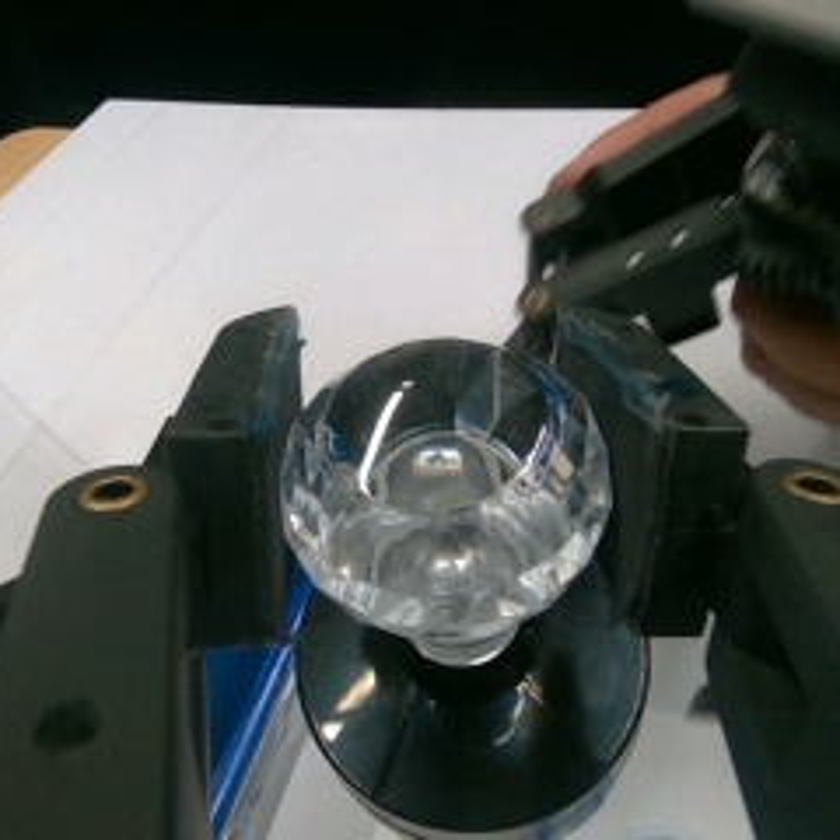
Operator: Check whether the faceted crystal-knobbed stamp measures more than 6 centimetres from side to side. Return a boolean.
Robot: false
Operator: What distance separates the faceted crystal-knobbed stamp from the camera?
Robot: 8.5 centimetres
